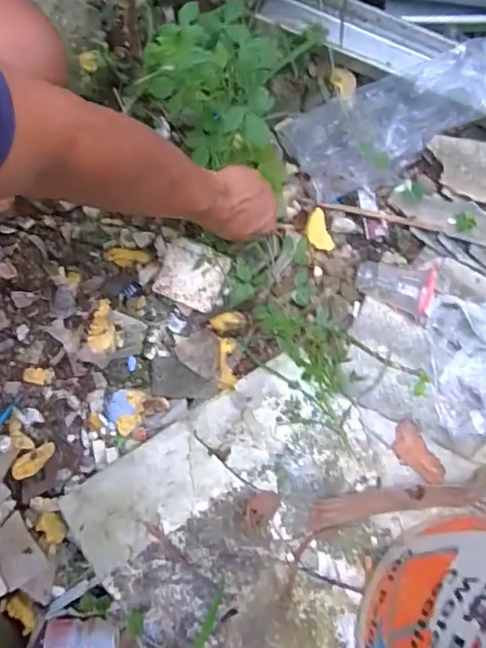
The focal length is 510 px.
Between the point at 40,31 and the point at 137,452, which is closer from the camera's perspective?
the point at 40,31

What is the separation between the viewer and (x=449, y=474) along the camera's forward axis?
2.125 ft

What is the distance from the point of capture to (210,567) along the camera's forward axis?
23.90 inches

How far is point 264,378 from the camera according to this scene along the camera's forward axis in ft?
2.118

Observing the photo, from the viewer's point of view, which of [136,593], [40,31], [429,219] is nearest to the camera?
[40,31]

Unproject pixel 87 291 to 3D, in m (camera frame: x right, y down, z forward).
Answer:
(-0.196, -0.046, 0.621)

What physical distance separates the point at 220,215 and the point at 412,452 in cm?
35.7

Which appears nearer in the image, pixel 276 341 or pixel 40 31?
pixel 40 31

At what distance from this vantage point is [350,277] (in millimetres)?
677

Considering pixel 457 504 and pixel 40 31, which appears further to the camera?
pixel 457 504

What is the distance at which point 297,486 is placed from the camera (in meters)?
0.645

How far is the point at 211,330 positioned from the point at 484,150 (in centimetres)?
41.4

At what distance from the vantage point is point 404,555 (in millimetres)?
589

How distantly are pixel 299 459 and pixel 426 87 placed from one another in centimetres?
47.7

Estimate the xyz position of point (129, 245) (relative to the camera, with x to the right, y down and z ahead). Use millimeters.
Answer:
(-150, -108, 646)

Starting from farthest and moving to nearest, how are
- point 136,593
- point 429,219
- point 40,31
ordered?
point 429,219
point 136,593
point 40,31

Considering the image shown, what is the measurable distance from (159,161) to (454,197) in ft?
1.449

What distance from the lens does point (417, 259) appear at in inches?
26.23

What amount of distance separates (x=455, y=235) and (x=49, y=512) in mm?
594

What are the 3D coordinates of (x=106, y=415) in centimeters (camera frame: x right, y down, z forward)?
(-16.8, 10.3, 62.7)

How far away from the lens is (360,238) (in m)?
0.681

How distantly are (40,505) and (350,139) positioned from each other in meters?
0.592

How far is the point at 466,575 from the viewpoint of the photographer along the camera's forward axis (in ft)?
1.578
